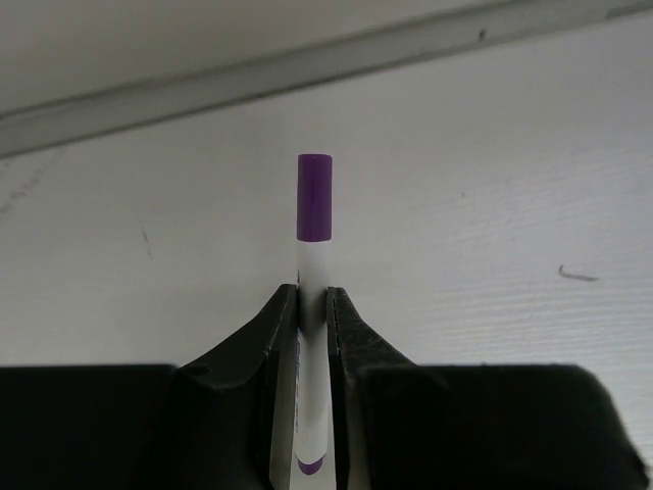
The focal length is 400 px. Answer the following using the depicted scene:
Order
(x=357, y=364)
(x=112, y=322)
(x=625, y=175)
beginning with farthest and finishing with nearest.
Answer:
(x=112, y=322), (x=625, y=175), (x=357, y=364)

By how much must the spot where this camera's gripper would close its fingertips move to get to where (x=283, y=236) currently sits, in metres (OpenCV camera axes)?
(-0.019, -0.024, 0.066)

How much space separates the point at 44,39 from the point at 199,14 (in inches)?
3.06

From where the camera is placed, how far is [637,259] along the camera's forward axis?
190mm

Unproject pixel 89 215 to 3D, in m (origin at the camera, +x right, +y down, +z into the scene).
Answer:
(-0.141, -0.021, 0.233)

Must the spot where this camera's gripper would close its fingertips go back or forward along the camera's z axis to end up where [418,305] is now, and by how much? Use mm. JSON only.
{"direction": "forward", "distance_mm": 55}

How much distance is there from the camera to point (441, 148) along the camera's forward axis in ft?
0.669

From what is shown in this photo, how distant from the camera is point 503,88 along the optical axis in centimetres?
20.0

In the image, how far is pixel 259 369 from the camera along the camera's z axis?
74 mm

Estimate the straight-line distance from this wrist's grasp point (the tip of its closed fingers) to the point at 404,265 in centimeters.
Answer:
7.2

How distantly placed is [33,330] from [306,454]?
0.634ft

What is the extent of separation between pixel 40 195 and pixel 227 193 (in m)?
0.119

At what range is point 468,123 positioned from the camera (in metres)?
0.202

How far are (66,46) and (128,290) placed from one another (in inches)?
5.21

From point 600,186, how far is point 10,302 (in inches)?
13.24

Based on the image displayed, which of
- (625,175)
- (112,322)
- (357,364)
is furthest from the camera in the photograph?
(112,322)

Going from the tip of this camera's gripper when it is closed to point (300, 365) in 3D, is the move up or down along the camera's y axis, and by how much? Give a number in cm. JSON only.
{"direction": "down", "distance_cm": 2.6}

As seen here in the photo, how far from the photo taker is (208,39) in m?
0.215

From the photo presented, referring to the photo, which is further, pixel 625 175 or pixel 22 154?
pixel 22 154

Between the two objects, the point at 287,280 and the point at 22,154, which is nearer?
the point at 287,280

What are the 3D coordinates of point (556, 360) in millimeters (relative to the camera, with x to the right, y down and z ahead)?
(112, 54, 194)

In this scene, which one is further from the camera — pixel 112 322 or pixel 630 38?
pixel 112 322

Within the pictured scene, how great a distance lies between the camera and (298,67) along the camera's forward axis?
22.1 cm

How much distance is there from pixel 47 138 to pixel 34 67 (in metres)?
0.042

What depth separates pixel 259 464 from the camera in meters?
0.071

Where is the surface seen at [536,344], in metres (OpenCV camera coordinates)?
(0.102, 0.046, 0.196)

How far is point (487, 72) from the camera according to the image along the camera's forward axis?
20.1 centimetres
